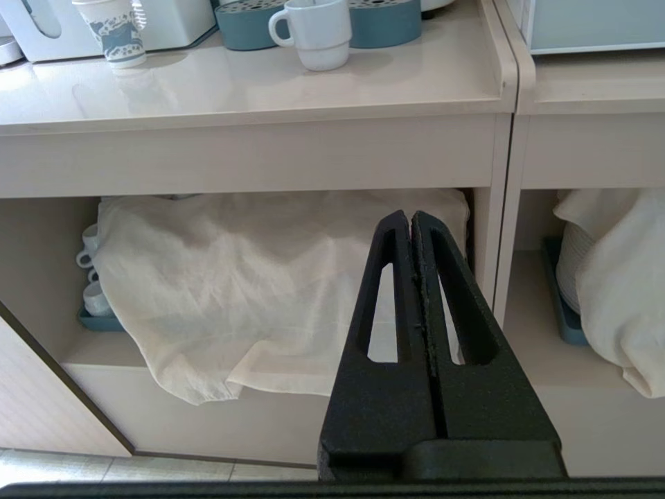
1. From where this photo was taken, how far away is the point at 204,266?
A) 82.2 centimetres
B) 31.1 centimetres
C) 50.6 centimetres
A
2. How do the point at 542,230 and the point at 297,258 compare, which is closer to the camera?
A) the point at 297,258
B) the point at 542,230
A
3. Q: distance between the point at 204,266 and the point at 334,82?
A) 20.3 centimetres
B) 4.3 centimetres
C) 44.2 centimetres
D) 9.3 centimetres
C
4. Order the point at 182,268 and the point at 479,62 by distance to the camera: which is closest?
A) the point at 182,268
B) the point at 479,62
B
